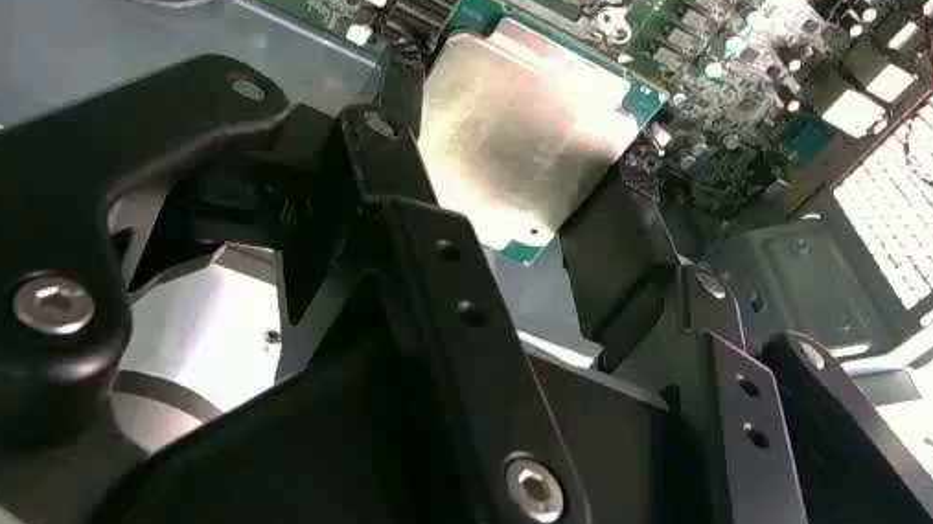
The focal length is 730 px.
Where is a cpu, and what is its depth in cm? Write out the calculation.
Position in the image: (525, 133)
Opposite edges: (439, 59), (593, 187)
Size in the image = √((593 - 439)² + (187 - 59)²) = 200 px
Real size ≈ 4.1 cm
Depth = focal length × real size / size in the image = 730 × 4.1 / 200 = 15.0 cm
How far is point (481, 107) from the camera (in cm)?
14.8
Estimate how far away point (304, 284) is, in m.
0.10
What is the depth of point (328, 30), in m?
0.34
